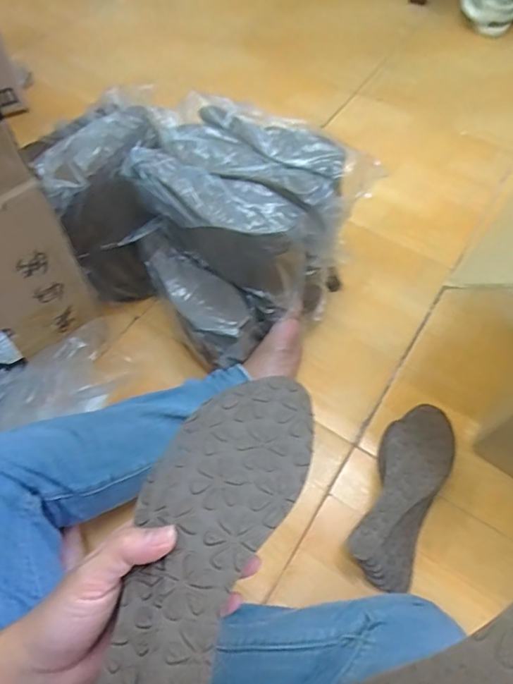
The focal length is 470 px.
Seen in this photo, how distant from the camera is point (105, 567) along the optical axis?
264mm

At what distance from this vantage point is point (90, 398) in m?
0.61

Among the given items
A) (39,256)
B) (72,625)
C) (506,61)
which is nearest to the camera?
(72,625)

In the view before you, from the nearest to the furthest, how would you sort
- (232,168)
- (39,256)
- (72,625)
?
(72,625)
(39,256)
(232,168)

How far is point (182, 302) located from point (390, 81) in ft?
3.11

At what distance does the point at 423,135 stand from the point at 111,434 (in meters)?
0.94

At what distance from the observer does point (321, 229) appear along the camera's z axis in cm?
63.2

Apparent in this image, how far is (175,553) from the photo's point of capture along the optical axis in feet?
0.90

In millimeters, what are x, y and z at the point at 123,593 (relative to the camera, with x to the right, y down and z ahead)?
(-77, 146, 274)

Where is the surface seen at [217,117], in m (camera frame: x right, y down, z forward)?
(-0.057, -0.324, 0.681)

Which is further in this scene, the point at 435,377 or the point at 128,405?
the point at 435,377

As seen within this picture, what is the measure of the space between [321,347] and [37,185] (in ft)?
1.54

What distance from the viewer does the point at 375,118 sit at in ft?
3.54

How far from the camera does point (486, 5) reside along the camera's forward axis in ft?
4.15

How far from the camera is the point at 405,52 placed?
1.31 meters

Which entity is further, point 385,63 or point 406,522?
point 385,63

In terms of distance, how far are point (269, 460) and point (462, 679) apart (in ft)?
0.48

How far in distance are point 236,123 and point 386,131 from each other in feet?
1.70

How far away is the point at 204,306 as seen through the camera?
25.91 inches

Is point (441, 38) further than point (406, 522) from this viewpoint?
Yes

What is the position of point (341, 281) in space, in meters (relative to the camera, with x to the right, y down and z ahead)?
(0.148, -0.106, 0.823)

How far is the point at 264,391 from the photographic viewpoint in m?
0.33

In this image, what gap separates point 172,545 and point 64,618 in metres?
0.07
